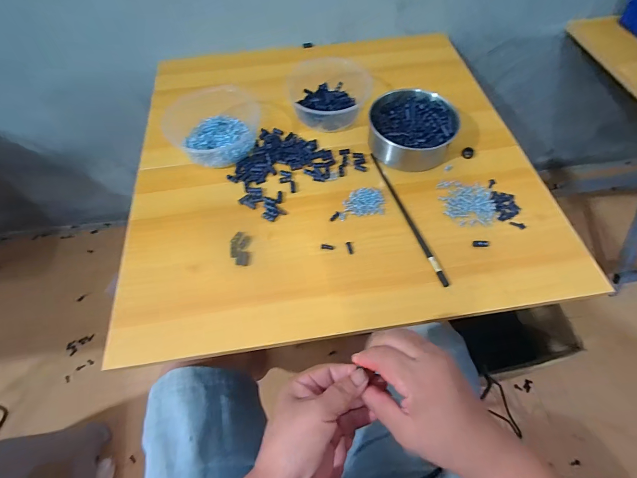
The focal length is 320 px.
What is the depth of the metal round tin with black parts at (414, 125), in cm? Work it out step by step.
Opposite edges: (369, 128), (460, 128)
Actual span across the line of sight: about 13.6 cm
Span in pixels = 460 - 369 = 91 px
Distance from the camera = focal length * actual span / span in pixels = 320 * 13.6 / 91 = 47.8 cm
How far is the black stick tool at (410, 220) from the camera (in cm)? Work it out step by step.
Opposite edges: (371, 153), (448, 286)
Actual span across the line of sight: about 21.1 cm
Span in pixels = sqrt((448 - 371)^2 + (286 - 153)^2) = 154 px
Distance from the camera = focal length * actual span / span in pixels = 320 * 21.1 / 154 = 43.8 cm
